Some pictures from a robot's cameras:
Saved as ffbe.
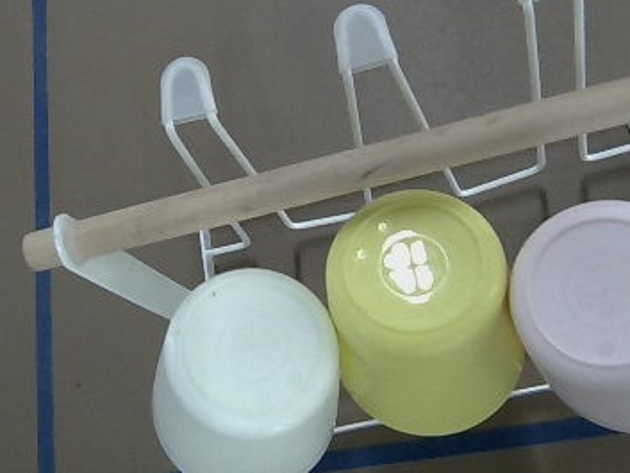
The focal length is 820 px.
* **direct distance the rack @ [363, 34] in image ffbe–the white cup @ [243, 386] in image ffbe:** 13cm
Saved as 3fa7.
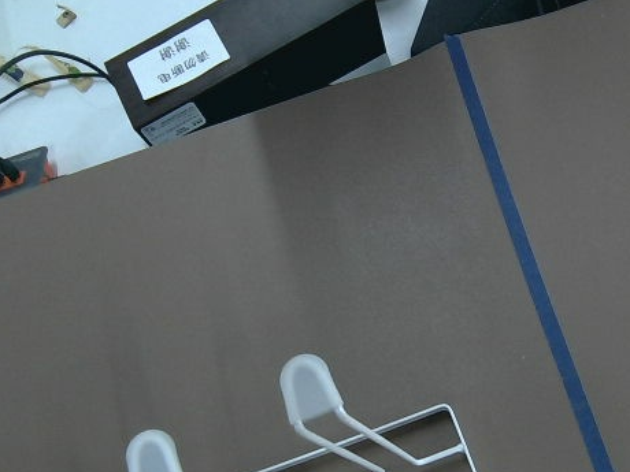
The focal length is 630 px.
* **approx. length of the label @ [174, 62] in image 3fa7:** 8cm
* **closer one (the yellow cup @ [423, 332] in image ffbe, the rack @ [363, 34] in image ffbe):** The yellow cup
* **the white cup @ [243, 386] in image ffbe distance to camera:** 26cm
